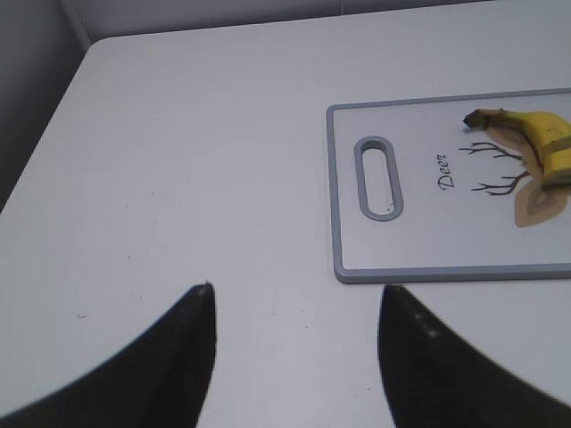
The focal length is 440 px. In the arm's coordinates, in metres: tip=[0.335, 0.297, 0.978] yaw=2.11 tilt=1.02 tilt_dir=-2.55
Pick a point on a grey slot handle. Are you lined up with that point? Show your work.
Grey slot handle: pixel (368, 143)
Where the gripper would land if lowered straight down: below the image
Error right in the image: about 0.064 m
Error up in the image: about 0.286 m
Image right, in the arm's axes = (cos(yaw), sin(yaw)) = (cos(2.11), sin(2.11)) = (-0.513, 0.858)
Image up, in the arm's axes = (-sin(yaw), cos(yaw)) = (-0.858, -0.513)
Move = error right * image right + error up * image up = 0.064 * (-0.513, 0.858) + 0.286 * (-0.858, -0.513) = (-0.278, -0.092) m
New position = tip + move = (0.335, 0.297) + (-0.278, -0.092) = (0.057, 0.205) m
Distance to move = sqrt((-0.278)^2 + (-0.092)^2) = 0.293 m
Lined up (within 0.02 m)? 0.293 >= 0.02, so no
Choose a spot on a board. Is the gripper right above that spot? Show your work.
Board: pixel (462, 213)
Where the gripper would land if lowered straight down: below the image
Error right in the image: about 0.136 m
Error up in the image: about 0.185 m
Image right, in the arm's axes = (cos(yaw), sin(yaw)) = (cos(2.11), sin(2.11)) = (-0.513, 0.858)
Image up, in the arm's axes = (-sin(yaw), cos(yaw)) = (-0.858, -0.513)
Move = error right * image right + error up * image up = 0.136 * (-0.513, 0.858) + 0.185 * (-0.858, -0.513) = (-0.228, 0.022) m
New position = tip + move = (0.335, 0.297) + (-0.228, 0.022) = (0.107, 0.319) m
Distance to move = sqrt((-0.228)^2 + 0.022^2) = 0.229 m
Lined up (within 0.02 m)? 0.229 >= 0.02, so no
